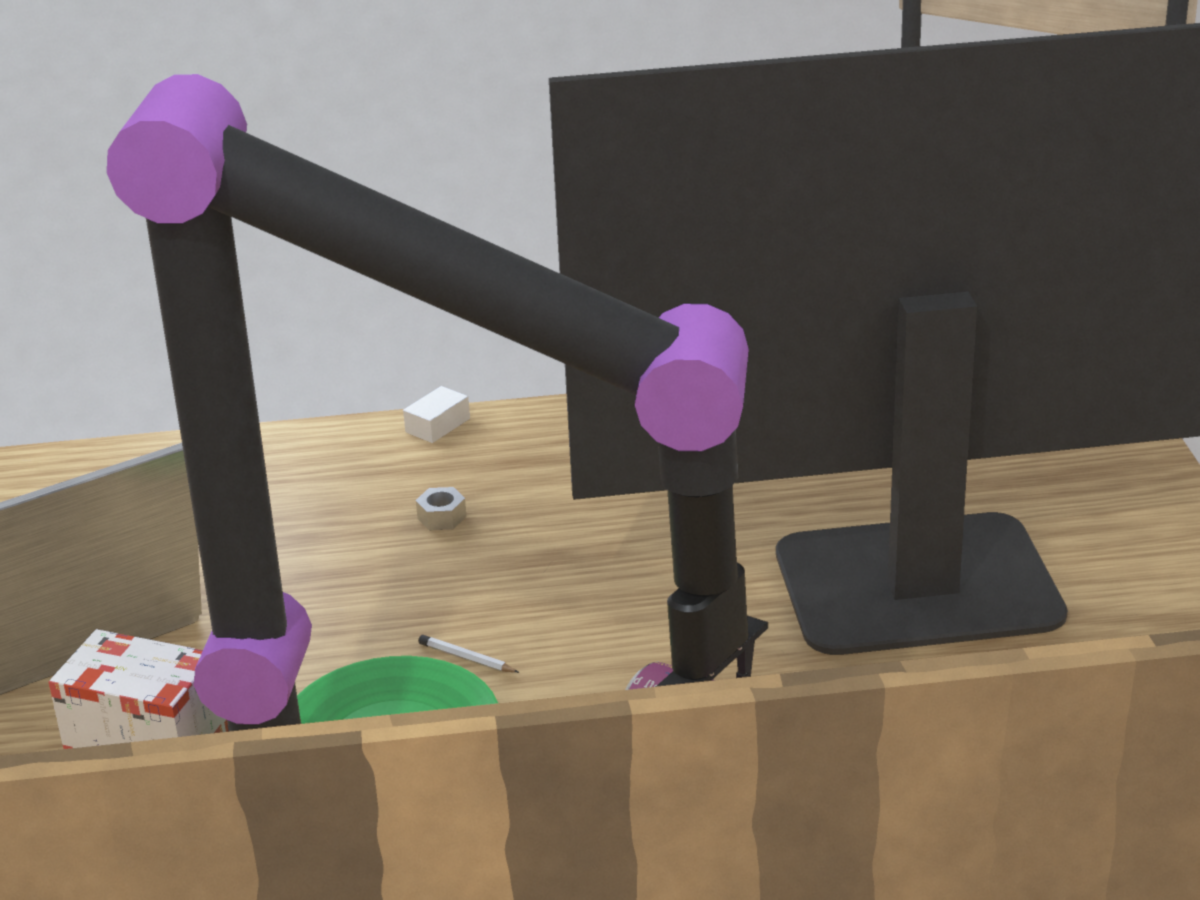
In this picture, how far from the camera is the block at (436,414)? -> Close to 1.99 m.
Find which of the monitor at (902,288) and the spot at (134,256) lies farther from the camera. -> The spot at (134,256) sits farther back.
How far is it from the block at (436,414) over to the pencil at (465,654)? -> I'd say 0.35 m.
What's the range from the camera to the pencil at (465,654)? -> I'd say 1.70 m.
